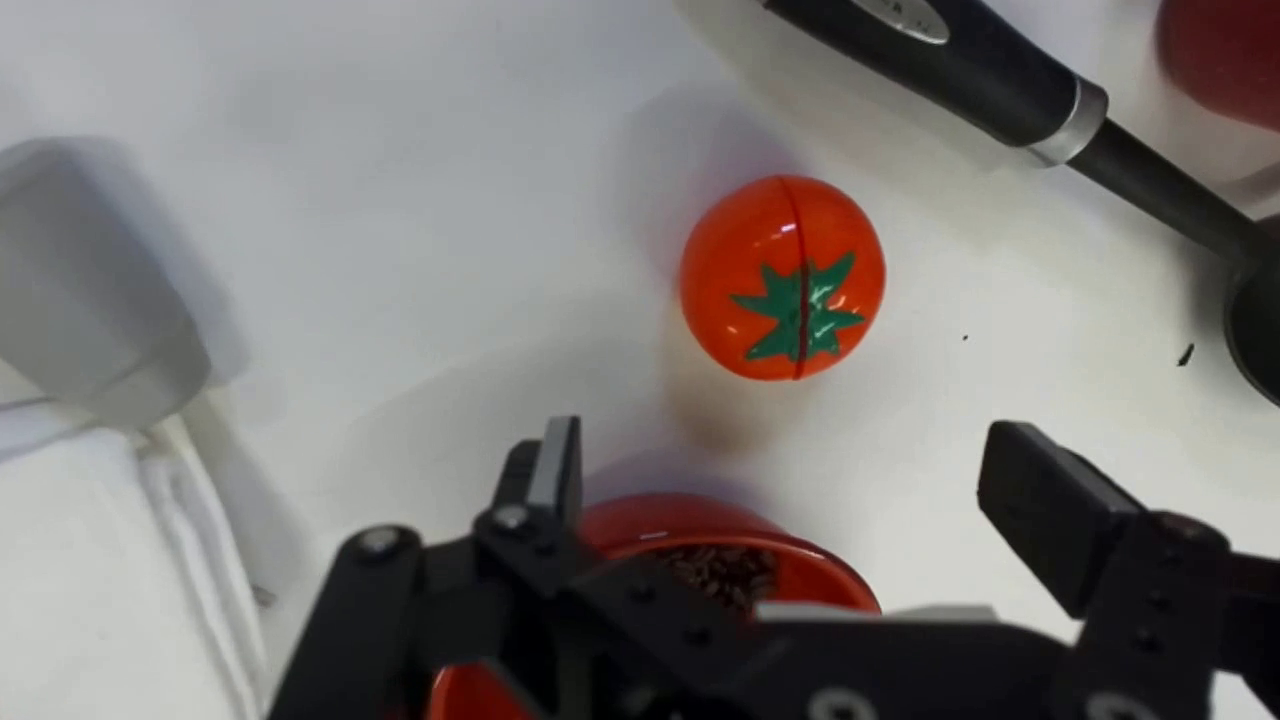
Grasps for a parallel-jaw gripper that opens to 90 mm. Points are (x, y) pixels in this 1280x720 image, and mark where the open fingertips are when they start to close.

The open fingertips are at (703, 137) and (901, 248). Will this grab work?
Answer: Yes

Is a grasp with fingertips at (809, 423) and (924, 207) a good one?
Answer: No

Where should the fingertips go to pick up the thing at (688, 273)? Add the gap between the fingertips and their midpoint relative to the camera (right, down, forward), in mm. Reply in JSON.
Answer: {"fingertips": [[660, 340], [876, 172]], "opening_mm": 81, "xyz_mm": [38, -30, 222]}

